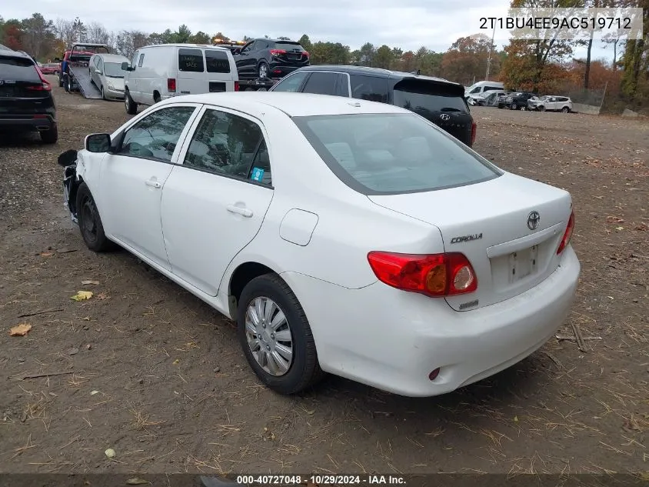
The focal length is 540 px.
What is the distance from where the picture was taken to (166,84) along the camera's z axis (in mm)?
13862

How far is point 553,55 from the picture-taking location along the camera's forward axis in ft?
156

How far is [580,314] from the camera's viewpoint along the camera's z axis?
422 cm

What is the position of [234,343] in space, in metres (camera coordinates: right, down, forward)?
(-0.62, 0.69, 3.73)

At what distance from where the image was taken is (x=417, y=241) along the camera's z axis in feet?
7.84

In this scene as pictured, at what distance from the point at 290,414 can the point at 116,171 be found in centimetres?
258

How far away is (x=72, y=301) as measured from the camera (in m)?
4.21

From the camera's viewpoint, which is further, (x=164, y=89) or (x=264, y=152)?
(x=164, y=89)

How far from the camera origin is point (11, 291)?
432 cm

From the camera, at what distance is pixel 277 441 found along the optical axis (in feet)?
9.07

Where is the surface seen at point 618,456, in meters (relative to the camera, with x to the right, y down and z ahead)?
(1.47, 1.07, 2.72)

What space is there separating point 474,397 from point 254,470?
137 cm

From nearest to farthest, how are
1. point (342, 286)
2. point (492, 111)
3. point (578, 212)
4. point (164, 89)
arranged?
point (342, 286) → point (578, 212) → point (164, 89) → point (492, 111)

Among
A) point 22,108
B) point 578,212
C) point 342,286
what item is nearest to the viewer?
point 342,286

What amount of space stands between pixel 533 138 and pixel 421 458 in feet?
46.2

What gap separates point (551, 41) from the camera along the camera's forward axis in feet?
154

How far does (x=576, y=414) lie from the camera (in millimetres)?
3042

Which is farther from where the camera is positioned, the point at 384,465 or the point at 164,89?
the point at 164,89

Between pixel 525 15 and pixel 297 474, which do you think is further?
pixel 525 15

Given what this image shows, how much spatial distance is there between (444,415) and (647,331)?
198 cm

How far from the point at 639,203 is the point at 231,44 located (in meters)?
19.9

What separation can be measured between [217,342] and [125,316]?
2.63ft

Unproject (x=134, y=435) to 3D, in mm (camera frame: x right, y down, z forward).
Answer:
(-978, 984, 2784)
